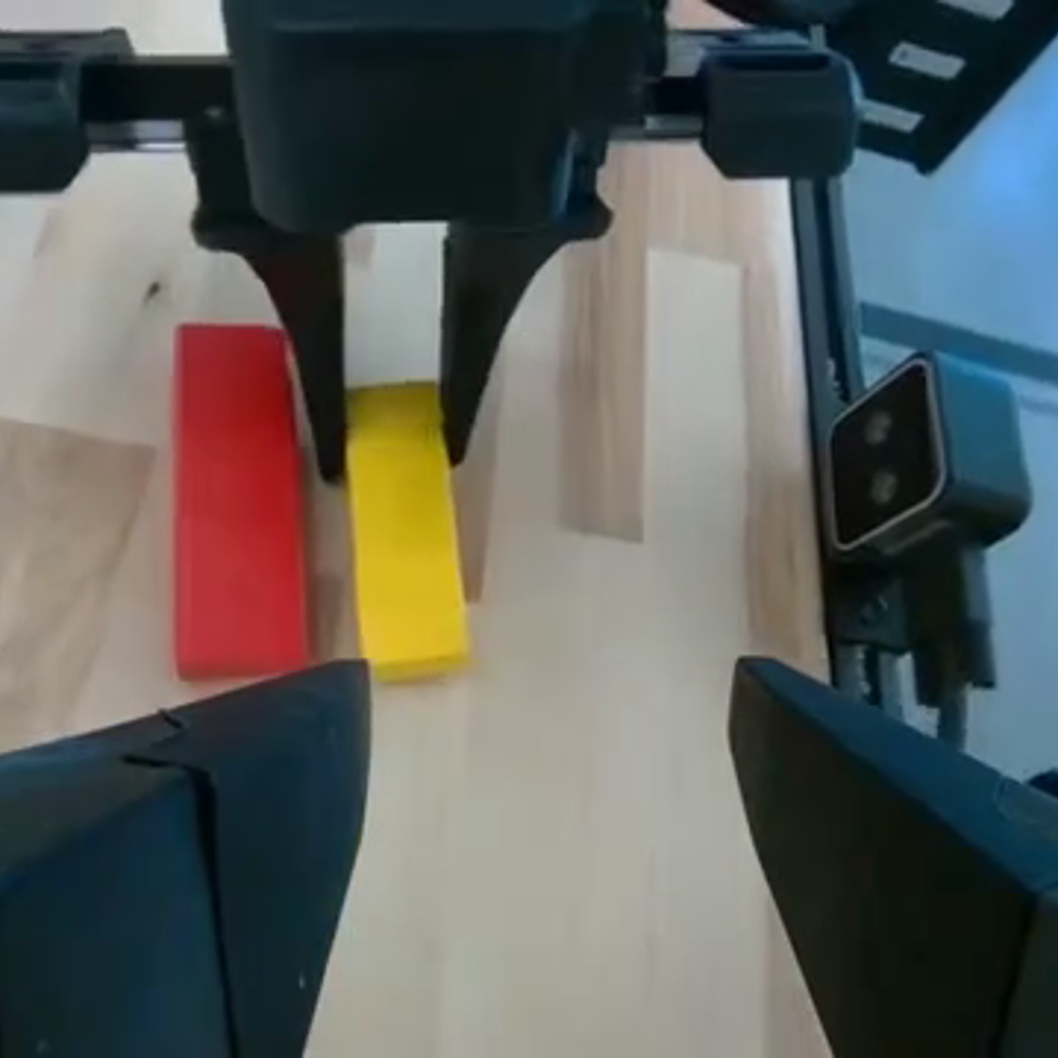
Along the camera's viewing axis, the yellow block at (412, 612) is 22.9 cm out.
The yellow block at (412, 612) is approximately 2.5 cm in width.
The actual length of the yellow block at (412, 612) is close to 7.8 cm.
